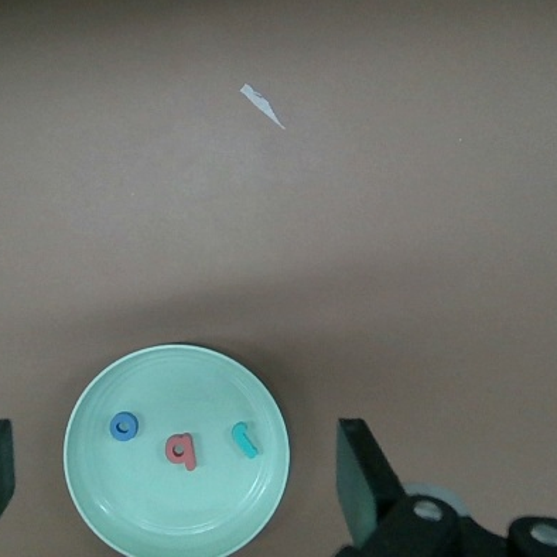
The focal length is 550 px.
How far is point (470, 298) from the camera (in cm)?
49.9
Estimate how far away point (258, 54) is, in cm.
50.1
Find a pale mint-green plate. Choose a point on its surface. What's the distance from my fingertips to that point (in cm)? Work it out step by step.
Where the fingertips would meet: pixel (176, 431), depth ≈ 16.4 cm
Pale mint-green plate: pixel (151, 506), depth ≈ 49.8 cm
Forward = object depth - fingertip depth = 49.8 - 16.4 = 33.4 cm
Right of the fingertips ≈ -4.3 cm
Down from the fingertips ≈ 19.7 cm
Distance = √(forward² + right² + down²) = √(33.4² + (-4.3)² + 19.7²) = 39.0 cm
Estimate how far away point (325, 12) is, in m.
0.500
